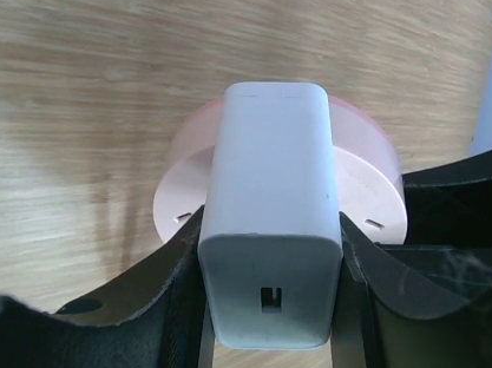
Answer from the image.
Prompt: Give me the depth of the white plug at (269, 251).
Response: 9.9 cm

Prompt: Set the gripper width for the white plug at (269, 251): how wide is it?
Response: 2.9 cm

Prompt: Before I go further, how long is the white plug at (269, 251)?
Response: 7.4 cm

